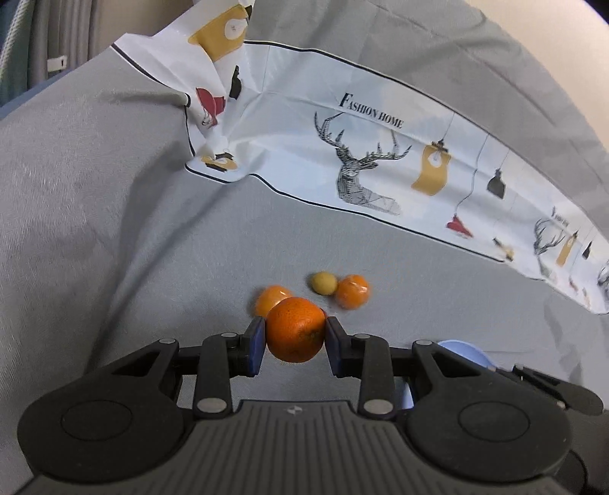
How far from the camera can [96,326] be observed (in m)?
0.178

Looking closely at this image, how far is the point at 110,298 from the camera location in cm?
21.6

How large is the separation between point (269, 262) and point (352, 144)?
290 millimetres

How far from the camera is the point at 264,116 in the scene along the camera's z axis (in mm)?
447

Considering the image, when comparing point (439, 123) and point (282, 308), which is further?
point (439, 123)

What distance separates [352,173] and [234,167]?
0.686ft

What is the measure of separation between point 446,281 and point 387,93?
333 mm

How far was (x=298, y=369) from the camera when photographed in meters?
0.256

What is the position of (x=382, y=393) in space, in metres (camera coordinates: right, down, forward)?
(0.022, 0.036, 0.065)

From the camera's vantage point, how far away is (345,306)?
307 millimetres

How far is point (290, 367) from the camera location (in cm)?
25.5

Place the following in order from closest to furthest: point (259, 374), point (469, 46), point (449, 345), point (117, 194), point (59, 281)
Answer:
point (59, 281) < point (117, 194) < point (259, 374) < point (449, 345) < point (469, 46)

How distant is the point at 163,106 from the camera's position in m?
0.239

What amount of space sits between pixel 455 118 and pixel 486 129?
0.272 ft

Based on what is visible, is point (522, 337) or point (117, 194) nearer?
point (117, 194)

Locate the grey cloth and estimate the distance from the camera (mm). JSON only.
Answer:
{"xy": [114, 229], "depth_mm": 181}

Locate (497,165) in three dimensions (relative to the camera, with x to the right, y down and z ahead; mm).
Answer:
(430, -194, 481)

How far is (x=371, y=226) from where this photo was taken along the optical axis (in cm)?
42.4
